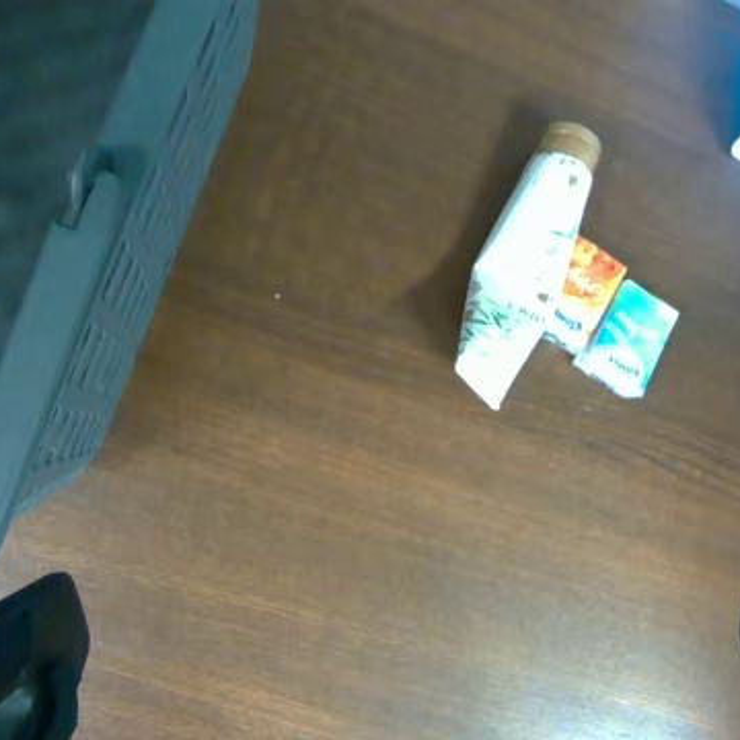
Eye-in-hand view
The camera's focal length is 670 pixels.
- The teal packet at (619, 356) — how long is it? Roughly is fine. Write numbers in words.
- eight centimetres
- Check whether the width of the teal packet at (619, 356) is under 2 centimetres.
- no
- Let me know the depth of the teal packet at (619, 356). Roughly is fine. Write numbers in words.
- forty-nine centimetres
